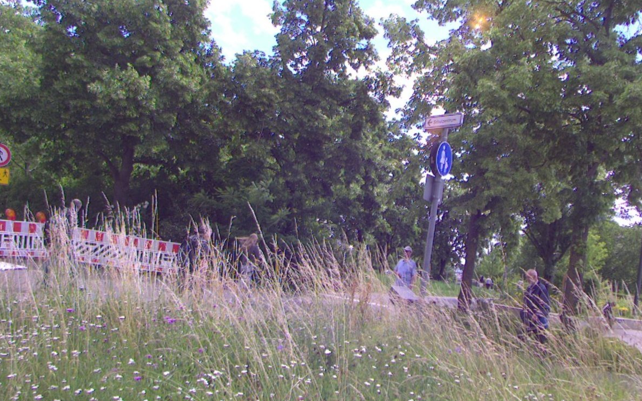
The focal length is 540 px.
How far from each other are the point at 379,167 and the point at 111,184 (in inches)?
434

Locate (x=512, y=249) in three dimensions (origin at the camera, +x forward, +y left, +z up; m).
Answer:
(17.39, -6.38, -1.56)

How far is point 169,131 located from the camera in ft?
58.0

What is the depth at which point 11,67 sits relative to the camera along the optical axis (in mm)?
19643

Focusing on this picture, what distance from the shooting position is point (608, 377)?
4444 millimetres

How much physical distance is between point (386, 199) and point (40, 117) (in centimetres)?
1051

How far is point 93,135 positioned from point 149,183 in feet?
11.4

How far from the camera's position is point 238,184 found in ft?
59.1

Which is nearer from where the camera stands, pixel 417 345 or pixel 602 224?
pixel 417 345

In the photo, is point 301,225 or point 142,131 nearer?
point 142,131

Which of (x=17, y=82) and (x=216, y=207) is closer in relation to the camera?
(x=17, y=82)

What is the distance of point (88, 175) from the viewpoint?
76.9 feet

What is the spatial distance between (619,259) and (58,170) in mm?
71407

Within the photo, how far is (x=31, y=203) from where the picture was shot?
20.0 meters

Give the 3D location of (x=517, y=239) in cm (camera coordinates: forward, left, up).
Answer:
(1725, -647, -122)

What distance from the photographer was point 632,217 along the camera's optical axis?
25493 mm

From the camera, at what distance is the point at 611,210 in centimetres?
1138

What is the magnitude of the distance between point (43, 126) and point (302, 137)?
7857mm

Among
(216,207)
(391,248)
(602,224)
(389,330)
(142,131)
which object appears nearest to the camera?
(389,330)

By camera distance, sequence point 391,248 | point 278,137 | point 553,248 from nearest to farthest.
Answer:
point 278,137, point 553,248, point 391,248

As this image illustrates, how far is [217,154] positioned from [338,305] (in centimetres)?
1311

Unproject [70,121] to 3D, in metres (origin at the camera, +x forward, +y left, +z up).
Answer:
(16.55, 7.33, 2.18)

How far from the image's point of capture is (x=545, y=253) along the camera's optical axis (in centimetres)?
2786
